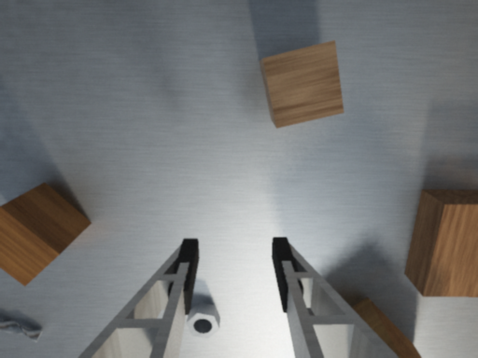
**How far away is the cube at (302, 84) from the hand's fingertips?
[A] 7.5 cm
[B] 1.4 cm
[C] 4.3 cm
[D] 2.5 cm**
[A]

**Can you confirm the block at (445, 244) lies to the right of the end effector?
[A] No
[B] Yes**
[B]

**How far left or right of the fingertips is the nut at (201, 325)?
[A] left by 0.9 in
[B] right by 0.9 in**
[A]

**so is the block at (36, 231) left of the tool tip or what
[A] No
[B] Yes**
[B]

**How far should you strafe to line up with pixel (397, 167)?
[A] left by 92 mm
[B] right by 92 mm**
[B]

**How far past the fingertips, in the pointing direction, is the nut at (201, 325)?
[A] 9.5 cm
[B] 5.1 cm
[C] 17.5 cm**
[B]

